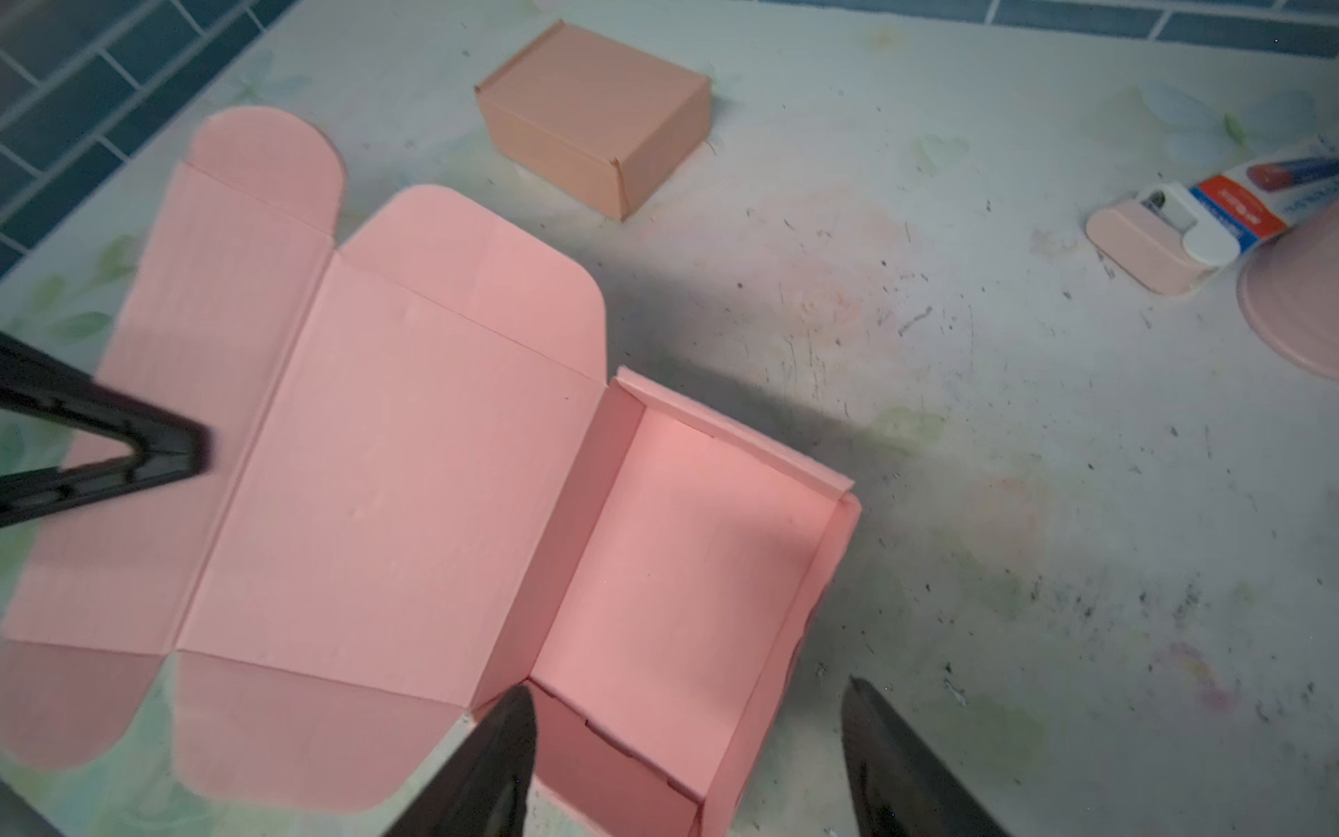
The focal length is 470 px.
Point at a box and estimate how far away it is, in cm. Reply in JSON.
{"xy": [593, 111], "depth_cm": 34.3}
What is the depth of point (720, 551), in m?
0.212
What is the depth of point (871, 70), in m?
0.395
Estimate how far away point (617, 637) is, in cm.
21.9
